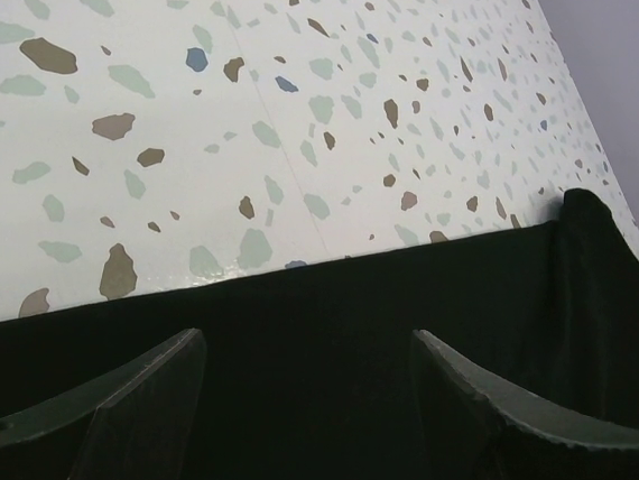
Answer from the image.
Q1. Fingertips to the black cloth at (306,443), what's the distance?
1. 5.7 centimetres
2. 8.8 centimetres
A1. 2.

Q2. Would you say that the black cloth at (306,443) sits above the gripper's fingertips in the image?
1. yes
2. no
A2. 2.

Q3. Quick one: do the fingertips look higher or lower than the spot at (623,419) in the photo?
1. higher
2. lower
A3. 1.

